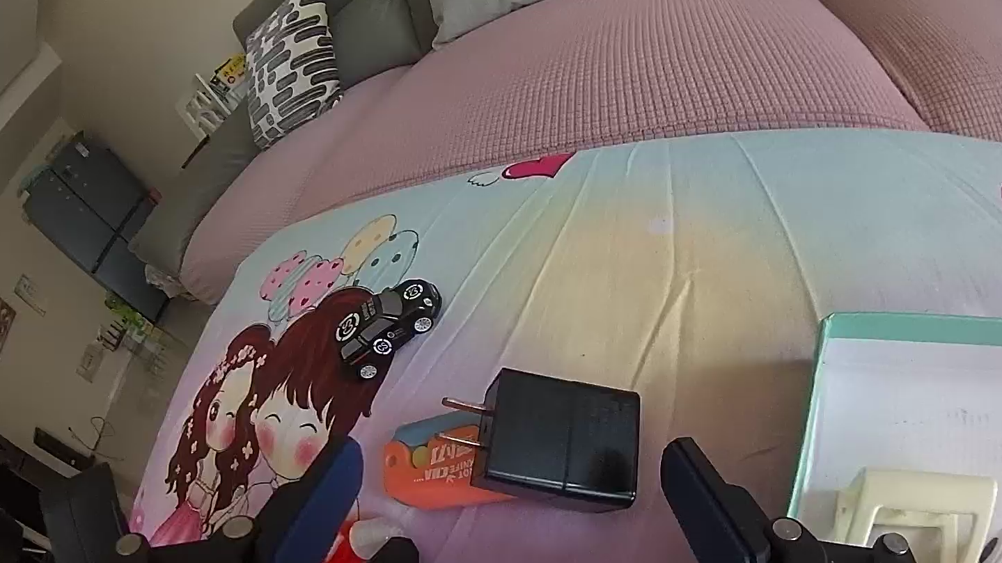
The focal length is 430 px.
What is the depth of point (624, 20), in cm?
36.9
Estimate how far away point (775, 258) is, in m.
0.158
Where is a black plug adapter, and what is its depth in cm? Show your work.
Pixel: (556, 440)
Endpoints: (530, 497), (552, 378)
Size in pixels = √((552 - 530)² + (497 - 378)²) = 121 px
True size ≈ 4.0 cm
Depth = focal length · true size / size in pixels = 430 · 4.0 / 121 = 14.2 cm
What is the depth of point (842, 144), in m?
0.167
